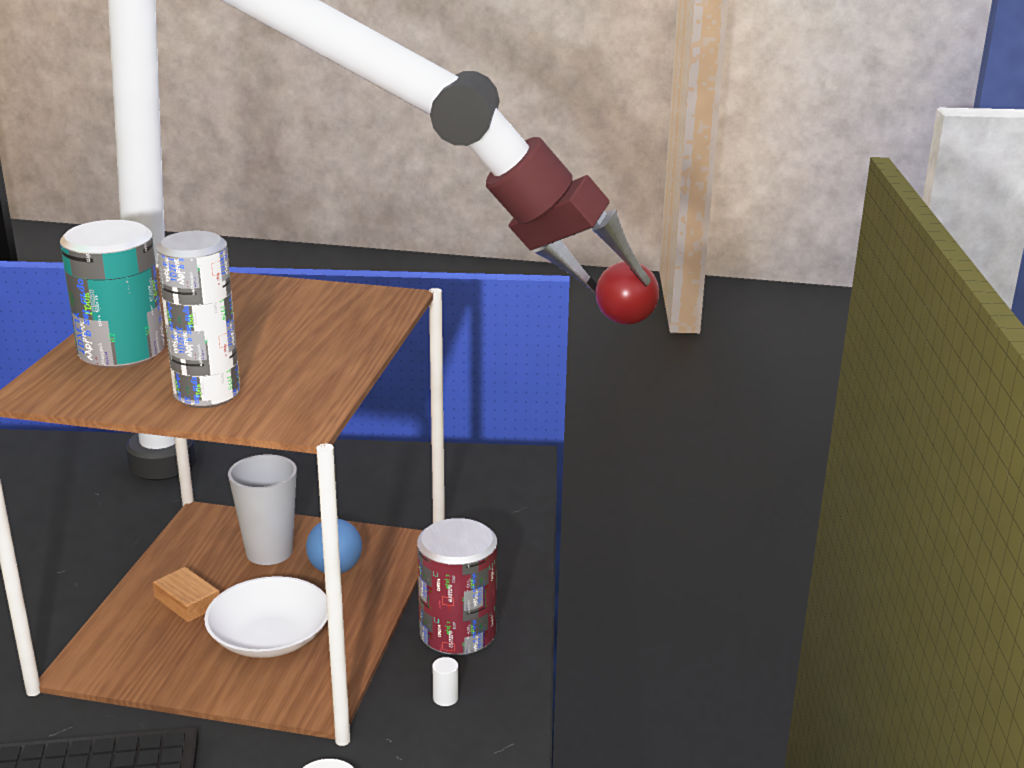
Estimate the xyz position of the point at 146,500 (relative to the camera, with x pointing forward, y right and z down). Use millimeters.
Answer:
(1434, -414, 132)

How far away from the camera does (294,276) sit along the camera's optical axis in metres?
1.641

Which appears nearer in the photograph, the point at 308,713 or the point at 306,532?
the point at 308,713

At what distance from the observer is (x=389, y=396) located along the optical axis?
171.2 cm

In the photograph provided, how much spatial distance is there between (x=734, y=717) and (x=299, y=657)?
1.130 metres

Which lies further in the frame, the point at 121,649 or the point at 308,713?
the point at 121,649

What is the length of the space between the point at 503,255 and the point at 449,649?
2909 mm

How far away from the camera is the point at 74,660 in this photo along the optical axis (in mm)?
1170

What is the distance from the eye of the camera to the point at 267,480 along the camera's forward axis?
1.327m

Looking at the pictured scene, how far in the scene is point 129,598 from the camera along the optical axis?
1.256 metres

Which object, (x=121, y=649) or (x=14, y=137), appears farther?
(x=14, y=137)

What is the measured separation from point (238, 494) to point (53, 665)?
23.4 cm

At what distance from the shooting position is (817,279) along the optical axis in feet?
12.644

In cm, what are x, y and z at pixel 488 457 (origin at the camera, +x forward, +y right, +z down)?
(153.1, -2.8, 8.9)

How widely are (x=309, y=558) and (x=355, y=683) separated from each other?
176mm

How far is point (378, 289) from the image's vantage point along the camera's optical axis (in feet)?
4.089

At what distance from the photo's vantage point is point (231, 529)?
1370 millimetres
